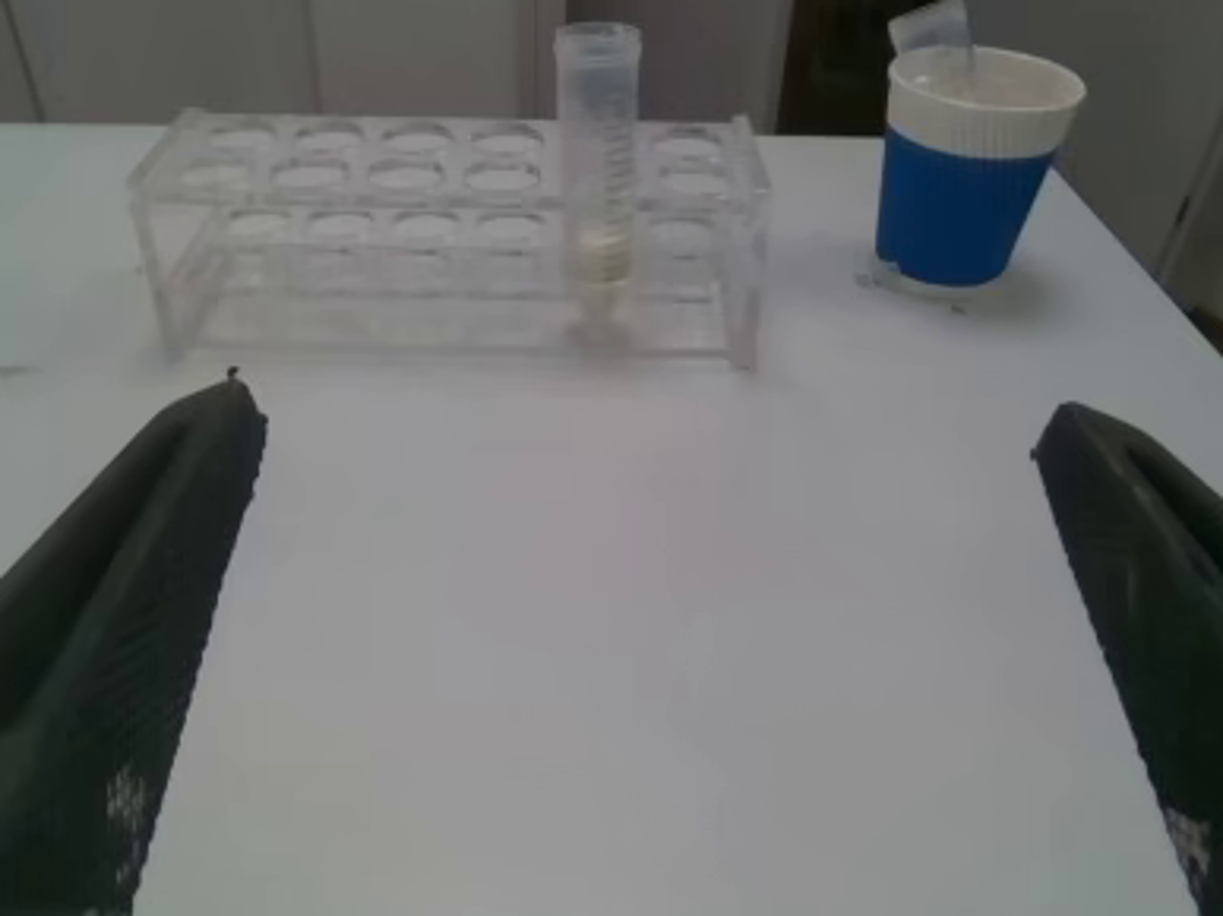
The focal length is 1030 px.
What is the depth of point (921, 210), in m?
0.44
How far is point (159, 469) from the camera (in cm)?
10.1
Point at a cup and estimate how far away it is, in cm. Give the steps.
Location: (984, 108)
Endpoints: (966, 293), (990, 47)
Size in the image = sqrt((990 - 966)^2 + (293 - 47)^2) = 247 px
Real size: about 10.4 cm
Depth = focal length * real size / size in the image = 1030 * 10.4 / 247 = 43.4 cm
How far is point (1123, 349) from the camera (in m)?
0.43
